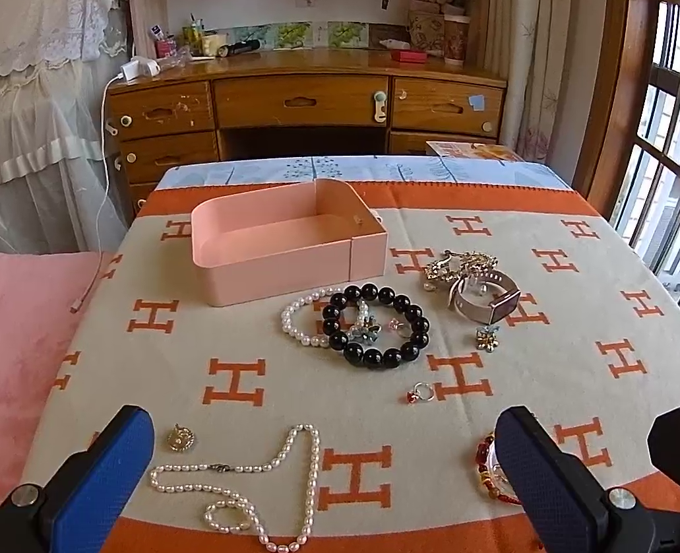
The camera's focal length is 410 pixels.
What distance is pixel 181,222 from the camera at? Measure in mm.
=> Approximately 478 mm.
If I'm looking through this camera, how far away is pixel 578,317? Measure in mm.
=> Approximately 356 mm.
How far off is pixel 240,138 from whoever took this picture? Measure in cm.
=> Approximately 124.4 cm.
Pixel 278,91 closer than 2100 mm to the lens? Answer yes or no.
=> Yes.
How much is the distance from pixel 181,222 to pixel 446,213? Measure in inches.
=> Approximately 13.1 in.
